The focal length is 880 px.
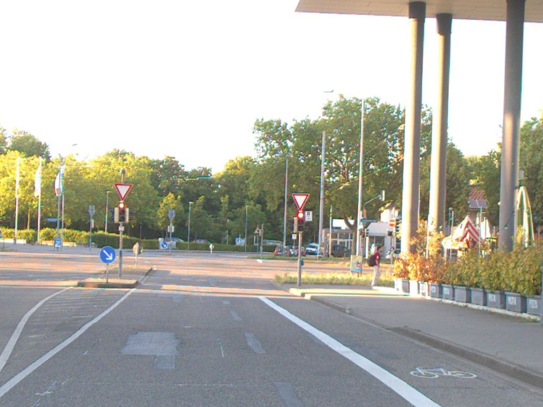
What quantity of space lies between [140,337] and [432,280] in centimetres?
1591

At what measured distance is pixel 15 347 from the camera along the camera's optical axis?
12875 millimetres

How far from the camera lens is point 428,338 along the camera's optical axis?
1499 cm

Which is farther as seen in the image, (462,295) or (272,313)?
(462,295)

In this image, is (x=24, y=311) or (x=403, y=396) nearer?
(x=403, y=396)

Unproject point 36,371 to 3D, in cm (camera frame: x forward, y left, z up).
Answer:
(1034, 280, -190)

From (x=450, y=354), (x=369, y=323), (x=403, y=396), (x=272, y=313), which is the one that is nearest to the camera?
(x=403, y=396)

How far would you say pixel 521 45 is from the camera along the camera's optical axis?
102ft

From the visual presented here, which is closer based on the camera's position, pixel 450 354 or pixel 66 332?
pixel 450 354

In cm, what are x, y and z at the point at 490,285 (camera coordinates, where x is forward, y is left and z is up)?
(2196, -537, -193)

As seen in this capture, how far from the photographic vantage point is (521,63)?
3119 centimetres

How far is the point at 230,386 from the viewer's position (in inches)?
376

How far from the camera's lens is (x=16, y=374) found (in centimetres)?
999

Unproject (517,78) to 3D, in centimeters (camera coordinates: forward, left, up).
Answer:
(3111, -846, 409)

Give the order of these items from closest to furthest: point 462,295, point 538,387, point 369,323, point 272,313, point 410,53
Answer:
1. point 538,387
2. point 369,323
3. point 272,313
4. point 462,295
5. point 410,53

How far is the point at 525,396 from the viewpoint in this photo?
9.23 m

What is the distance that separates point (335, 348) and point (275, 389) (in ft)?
14.0

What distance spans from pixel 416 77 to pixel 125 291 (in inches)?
552

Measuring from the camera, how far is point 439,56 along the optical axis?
119 ft

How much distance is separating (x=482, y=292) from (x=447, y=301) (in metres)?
2.89

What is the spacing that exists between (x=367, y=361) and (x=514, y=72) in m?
21.5

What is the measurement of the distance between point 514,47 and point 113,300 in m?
16.5

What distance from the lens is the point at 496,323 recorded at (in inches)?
718
